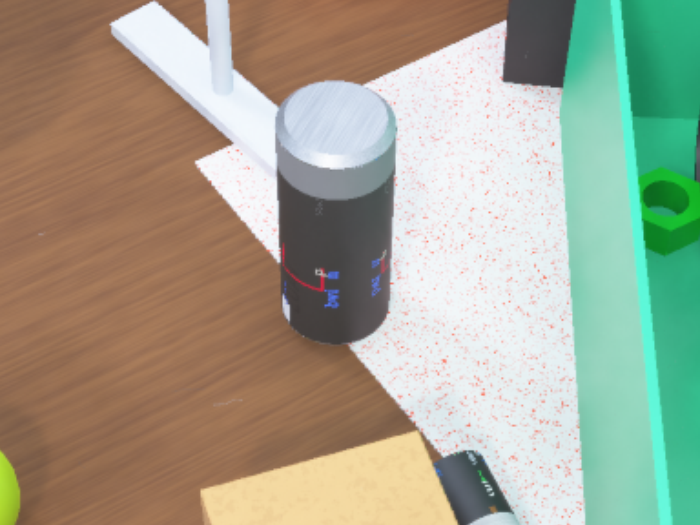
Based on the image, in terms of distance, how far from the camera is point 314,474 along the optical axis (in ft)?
2.270

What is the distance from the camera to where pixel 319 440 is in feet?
2.616

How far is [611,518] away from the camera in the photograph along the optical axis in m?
0.685

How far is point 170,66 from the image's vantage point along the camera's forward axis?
935 mm

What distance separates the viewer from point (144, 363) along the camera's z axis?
82.5cm

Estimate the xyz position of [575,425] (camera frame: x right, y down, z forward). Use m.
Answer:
(0.107, 0.078, 0.801)

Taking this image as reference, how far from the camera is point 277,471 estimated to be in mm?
693

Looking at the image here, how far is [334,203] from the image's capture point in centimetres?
74.6

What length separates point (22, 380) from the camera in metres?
0.819

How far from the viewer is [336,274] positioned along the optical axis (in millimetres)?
784
